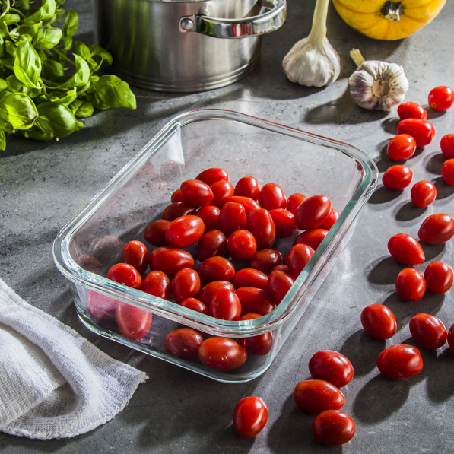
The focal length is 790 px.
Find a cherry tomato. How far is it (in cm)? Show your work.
Position in the image: (318, 396)
Edges: (293, 392), (344, 400)
Size in the image = sqrt((344 - 293)^2 + (400 - 392)^2) = 52 px
True size: about 3.1 cm
Depth = focal length * true size / size in the image = 790 * 3.1 / 52 = 47.1 cm
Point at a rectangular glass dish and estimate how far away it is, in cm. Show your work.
Position in the image: (153, 196)
Edges: (74, 292), (359, 150)
Size in the image = sqrt((359 - 74)^2 + (292 - 150)^2) = 318 px
True size: about 23.0 cm
Depth = focal length * true size / size in the image = 790 * 23.0 / 318 = 57.1 cm
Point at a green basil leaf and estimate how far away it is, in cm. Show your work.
Position in the image: (112, 93)
Edges: (94, 88), (134, 99)
Size in the image = sqrt((134 - 94)^2 + (99 - 88)^2) = 41 px
True size: about 3.5 cm
Depth = focal length * true size / size in the image = 790 * 3.5 / 41 = 67.4 cm
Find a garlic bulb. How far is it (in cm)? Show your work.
Position in the image: (377, 83)
Edges: (350, 54), (403, 99)
Size in the image = sqrt((403 - 350)^2 + (99 - 54)^2) = 70 px
True size: about 6.1 cm
Depth = focal length * true size / size in the image = 790 * 6.1 / 70 = 68.8 cm
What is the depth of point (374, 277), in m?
0.56
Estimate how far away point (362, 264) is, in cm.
57.4
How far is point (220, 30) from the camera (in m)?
0.62
